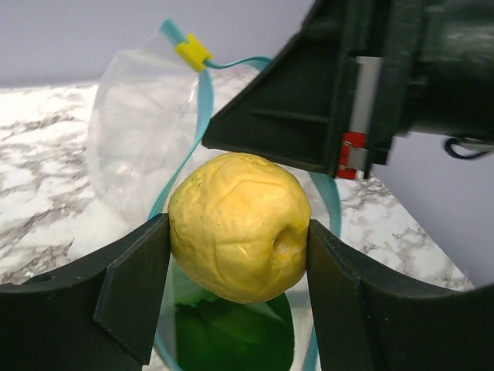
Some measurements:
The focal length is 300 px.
**Width of the yellow fruit please. Roughly is fine.**
Probably around 6 centimetres.

